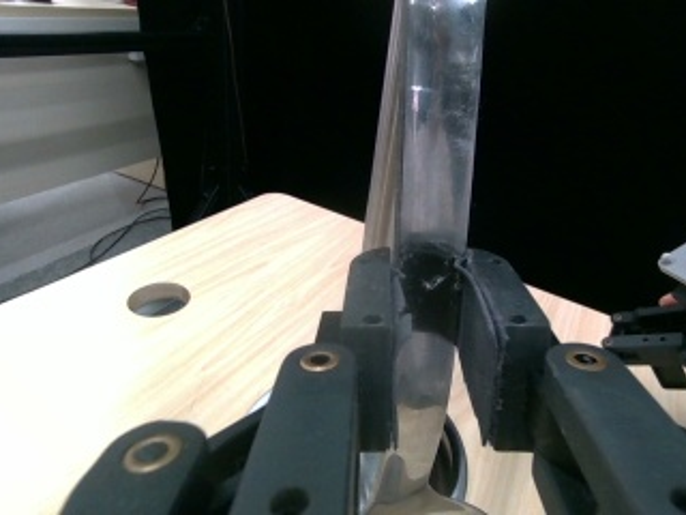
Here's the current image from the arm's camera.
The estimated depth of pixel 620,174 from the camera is 773 mm.
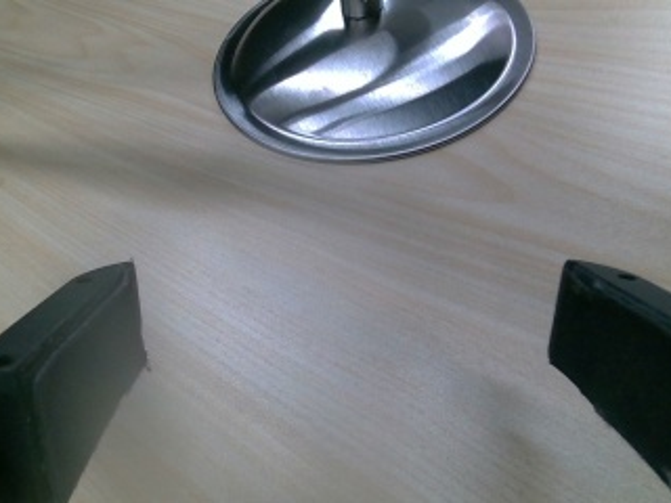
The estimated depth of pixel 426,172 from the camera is 173 mm.
